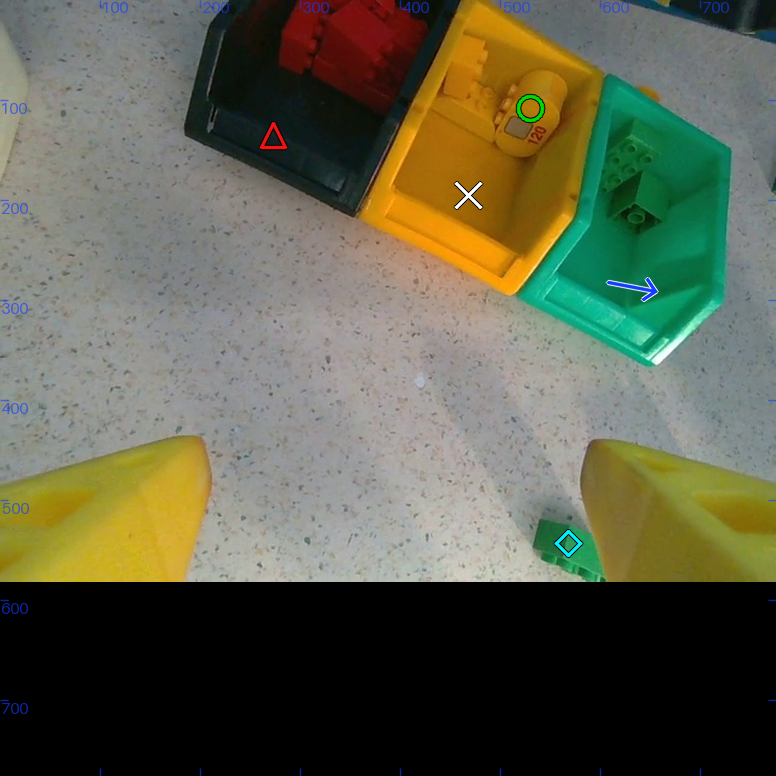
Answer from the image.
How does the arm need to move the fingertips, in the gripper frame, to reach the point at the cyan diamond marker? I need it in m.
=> right 0.105, down 0.190, forward 0.115
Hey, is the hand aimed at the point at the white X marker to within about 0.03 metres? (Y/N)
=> N
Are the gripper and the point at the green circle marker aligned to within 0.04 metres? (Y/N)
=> N
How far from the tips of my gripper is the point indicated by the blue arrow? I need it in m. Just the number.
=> 0.339
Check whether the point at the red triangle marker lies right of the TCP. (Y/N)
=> N
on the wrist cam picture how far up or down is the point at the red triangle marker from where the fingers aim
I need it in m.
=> up 0.026
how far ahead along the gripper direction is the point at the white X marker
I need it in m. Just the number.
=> 0.298
